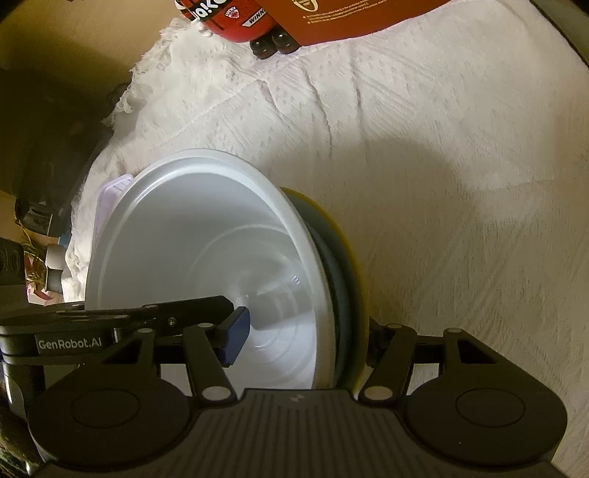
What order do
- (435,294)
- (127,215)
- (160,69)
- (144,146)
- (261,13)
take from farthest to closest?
(144,146) → (160,69) → (261,13) → (435,294) → (127,215)

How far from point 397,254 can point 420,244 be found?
0.055ft

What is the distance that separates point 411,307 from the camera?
15.6cm

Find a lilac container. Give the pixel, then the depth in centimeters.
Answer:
[110, 194], 43.0 centimeters

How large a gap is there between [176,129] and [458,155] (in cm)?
41.4

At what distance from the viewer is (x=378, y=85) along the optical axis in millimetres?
195

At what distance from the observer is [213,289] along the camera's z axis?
5.98 inches

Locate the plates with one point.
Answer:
(342, 279)

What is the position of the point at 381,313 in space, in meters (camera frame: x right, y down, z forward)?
(0.053, 0.043, 0.167)

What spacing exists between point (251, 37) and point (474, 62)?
23.8cm

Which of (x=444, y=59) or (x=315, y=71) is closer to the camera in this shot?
(x=444, y=59)

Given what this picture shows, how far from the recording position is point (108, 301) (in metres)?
0.117

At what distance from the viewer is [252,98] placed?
29.1cm

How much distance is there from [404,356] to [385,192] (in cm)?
13.2

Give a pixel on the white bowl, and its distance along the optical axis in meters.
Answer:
(191, 239), 0.138 meters

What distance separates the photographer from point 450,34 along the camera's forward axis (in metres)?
0.158

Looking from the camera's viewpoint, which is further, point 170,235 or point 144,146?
point 144,146

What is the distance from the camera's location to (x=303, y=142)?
23.1 centimetres

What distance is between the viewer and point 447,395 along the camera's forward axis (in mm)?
50

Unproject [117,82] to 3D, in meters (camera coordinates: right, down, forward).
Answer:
(-0.393, -0.358, 0.422)
